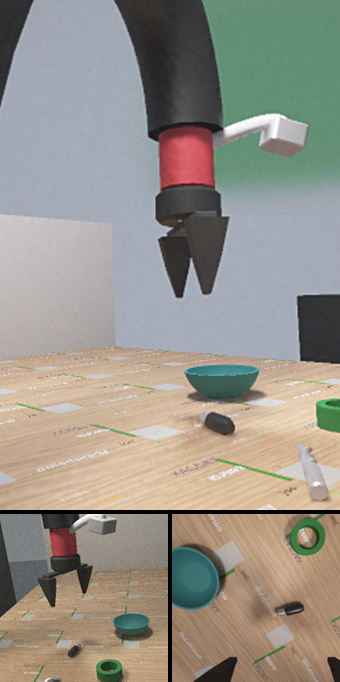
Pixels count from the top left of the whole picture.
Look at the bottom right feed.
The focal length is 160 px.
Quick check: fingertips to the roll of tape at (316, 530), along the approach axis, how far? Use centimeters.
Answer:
10.3 cm
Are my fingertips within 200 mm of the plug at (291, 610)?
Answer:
Yep
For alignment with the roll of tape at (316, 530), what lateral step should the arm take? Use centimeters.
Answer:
4.9 cm to the right
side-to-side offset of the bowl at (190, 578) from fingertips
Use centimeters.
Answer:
14.2 cm to the left
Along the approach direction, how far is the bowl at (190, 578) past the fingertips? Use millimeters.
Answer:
108 mm
